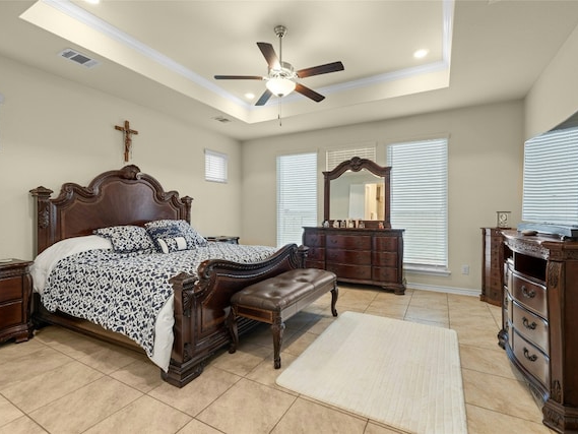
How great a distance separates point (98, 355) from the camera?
2.52 meters

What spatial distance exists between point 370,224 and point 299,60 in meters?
2.62

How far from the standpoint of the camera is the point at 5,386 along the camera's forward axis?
6.78ft

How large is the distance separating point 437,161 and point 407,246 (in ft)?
4.60

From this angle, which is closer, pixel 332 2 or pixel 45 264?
pixel 332 2

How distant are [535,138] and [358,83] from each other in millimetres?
2370

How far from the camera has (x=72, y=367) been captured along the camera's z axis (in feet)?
7.61

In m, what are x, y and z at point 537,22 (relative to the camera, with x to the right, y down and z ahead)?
(2.02, -1.57, 2.26)

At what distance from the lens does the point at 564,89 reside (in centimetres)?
253

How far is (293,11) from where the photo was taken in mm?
2641

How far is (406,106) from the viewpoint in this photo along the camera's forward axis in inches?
160

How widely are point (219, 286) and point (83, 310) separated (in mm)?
1252

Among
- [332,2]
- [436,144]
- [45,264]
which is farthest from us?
[436,144]

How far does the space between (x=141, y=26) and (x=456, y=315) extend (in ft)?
15.2

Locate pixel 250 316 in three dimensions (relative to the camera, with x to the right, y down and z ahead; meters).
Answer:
(-0.31, 0.82, 2.37)

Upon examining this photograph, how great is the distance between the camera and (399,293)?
163 inches

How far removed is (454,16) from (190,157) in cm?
413

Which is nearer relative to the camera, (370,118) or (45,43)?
(45,43)

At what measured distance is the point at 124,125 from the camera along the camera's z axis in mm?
4022

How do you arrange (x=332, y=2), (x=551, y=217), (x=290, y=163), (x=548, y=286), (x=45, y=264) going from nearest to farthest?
(x=548, y=286) → (x=551, y=217) → (x=332, y=2) → (x=45, y=264) → (x=290, y=163)

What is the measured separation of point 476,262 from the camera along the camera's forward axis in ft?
13.4

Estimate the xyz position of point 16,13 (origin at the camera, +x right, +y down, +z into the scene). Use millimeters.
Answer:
(-2175, -1627, 2367)
